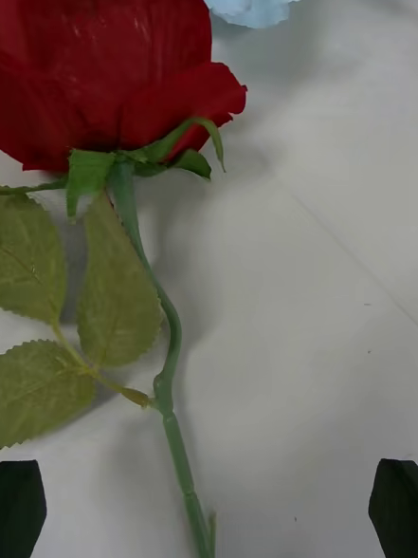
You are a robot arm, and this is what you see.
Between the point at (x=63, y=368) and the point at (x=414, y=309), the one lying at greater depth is the point at (x=414, y=309).
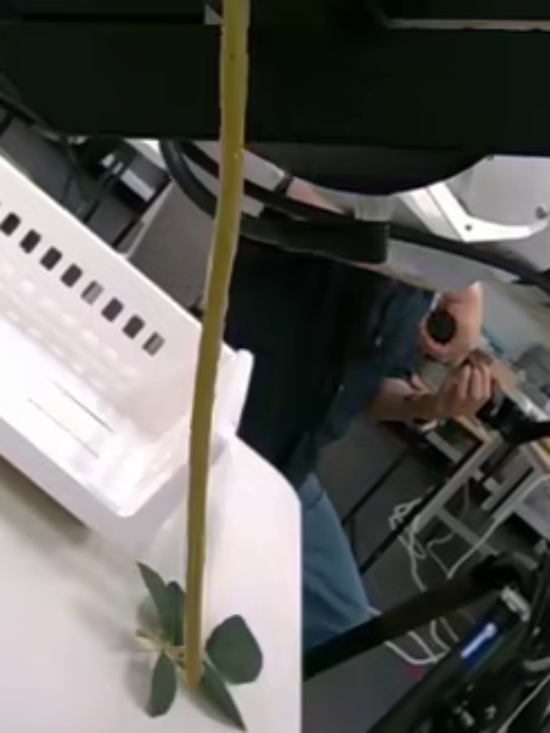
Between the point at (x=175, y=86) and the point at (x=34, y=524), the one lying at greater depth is the point at (x=34, y=524).
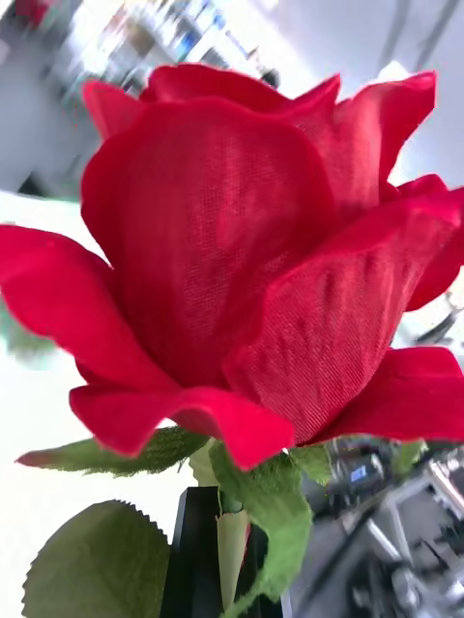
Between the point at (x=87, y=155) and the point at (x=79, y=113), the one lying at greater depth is the point at (x=79, y=113).
